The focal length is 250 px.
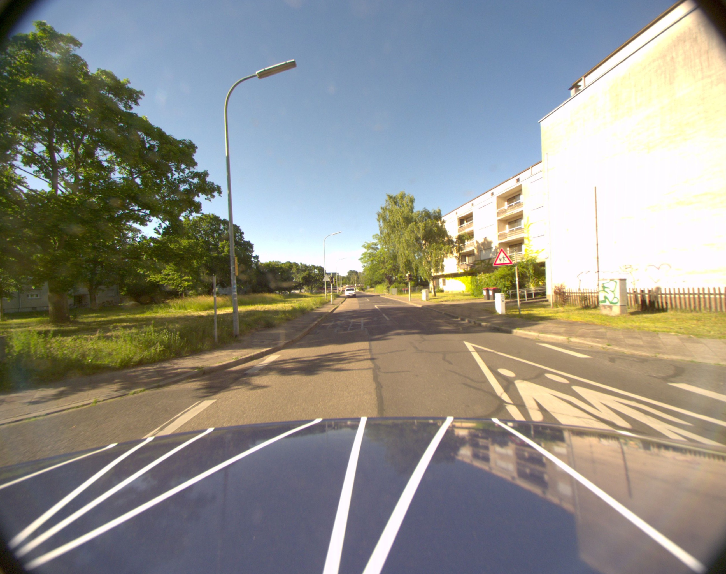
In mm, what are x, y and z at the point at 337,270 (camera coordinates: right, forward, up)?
(-6244, 60151, 4544)

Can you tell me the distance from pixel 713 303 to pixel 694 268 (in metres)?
3.18

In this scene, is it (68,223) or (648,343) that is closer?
(648,343)

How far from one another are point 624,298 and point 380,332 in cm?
876

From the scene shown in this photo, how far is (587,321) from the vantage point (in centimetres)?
933

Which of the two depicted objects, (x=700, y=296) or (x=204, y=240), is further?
(x=204, y=240)

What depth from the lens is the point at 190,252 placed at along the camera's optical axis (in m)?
13.5

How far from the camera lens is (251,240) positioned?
50020mm

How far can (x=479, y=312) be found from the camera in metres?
14.0

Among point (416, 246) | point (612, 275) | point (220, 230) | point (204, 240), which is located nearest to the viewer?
point (612, 275)

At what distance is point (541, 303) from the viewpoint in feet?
54.8

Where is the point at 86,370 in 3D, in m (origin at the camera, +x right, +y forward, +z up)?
(-5.67, 5.20, -1.65)

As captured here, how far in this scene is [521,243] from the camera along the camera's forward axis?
2908 cm

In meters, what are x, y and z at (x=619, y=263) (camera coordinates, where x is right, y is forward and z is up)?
(12.94, 12.96, 1.31)

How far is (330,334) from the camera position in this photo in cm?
1016

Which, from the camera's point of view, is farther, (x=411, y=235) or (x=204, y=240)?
(x=204, y=240)

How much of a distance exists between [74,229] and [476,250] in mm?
36310

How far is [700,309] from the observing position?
8.68 metres

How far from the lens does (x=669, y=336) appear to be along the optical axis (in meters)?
6.54

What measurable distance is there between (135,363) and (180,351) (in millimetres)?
1165

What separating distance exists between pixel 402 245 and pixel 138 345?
23199 mm

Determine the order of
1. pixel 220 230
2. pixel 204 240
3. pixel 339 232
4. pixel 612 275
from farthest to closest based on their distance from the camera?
pixel 220 230 → pixel 204 240 → pixel 339 232 → pixel 612 275

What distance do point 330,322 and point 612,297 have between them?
11.9 metres
